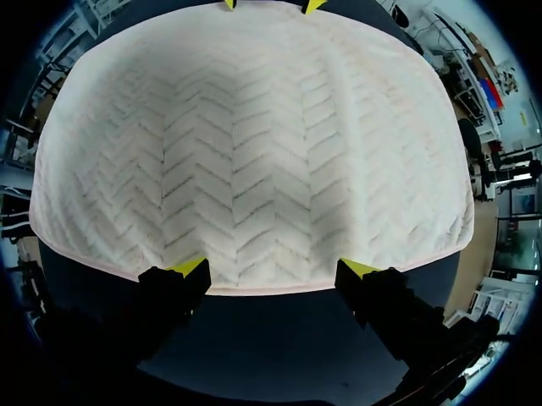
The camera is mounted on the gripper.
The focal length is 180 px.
Q: In this photo, does the spot at (151, 166) lie less than 2 in from the point the shot was taken from? Reply YES or NO.
A: NO
Q: How far is the spot at (317, 114) from me, looking through this camera (inches)?
A: Roughly 5.2 in
Q: The spot at (158, 106) — depth (inches)?
A: Roughly 4.7 in
Q: Depth of the spot at (236, 121) from the viewer (inches)?
A: Roughly 5.0 in
Q: i need the depth for the spot at (396, 230)
Report lengths in inches.
A: Roughly 5.2 in
